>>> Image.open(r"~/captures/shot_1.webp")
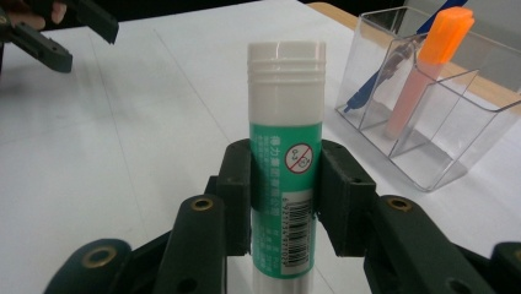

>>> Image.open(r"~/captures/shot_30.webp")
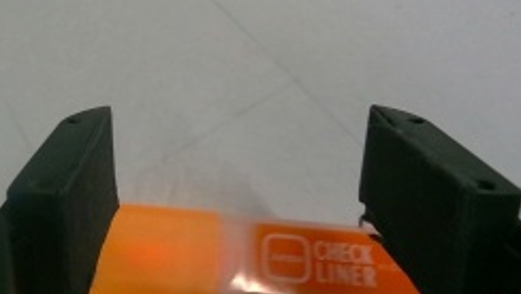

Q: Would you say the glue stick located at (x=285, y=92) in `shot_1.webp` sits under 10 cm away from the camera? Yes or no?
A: Yes.
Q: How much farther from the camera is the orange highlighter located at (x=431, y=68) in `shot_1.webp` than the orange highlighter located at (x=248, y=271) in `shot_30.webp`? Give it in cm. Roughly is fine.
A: 9 cm.
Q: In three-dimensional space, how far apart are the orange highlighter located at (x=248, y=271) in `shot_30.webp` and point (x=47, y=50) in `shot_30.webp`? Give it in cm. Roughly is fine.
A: 12 cm.
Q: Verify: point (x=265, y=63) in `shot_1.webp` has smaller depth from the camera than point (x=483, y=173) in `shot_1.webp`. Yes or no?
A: Yes.
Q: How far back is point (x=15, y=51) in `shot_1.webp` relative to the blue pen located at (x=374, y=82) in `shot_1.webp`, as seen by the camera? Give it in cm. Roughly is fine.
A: 13 cm.
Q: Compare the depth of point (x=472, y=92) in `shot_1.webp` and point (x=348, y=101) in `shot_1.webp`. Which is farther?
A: Point (x=348, y=101) in `shot_1.webp`.
